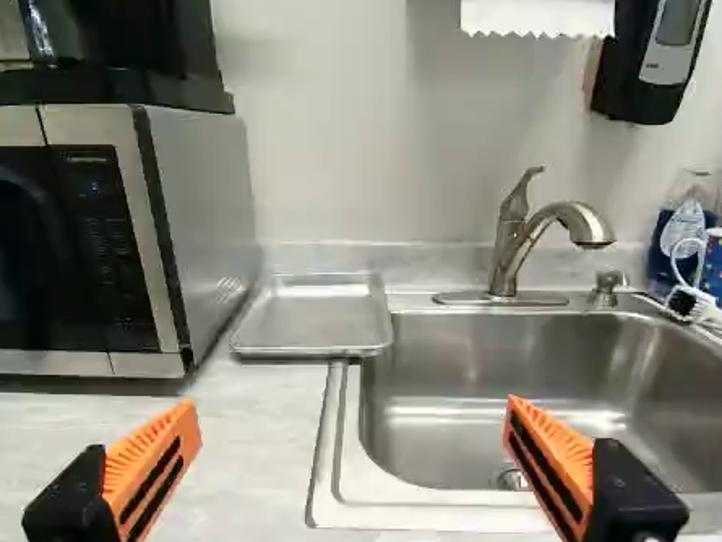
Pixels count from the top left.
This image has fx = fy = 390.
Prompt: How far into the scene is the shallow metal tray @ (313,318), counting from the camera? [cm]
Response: approximately 65.5 cm

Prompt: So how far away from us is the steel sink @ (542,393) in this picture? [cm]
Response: approximately 73.9 cm

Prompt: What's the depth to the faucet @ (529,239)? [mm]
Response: approximately 664 mm

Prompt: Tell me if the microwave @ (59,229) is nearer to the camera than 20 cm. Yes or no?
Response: no

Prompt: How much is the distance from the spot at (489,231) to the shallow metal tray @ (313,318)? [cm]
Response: approximately 42.0 cm

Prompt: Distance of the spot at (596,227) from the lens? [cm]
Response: approximately 51.7 cm

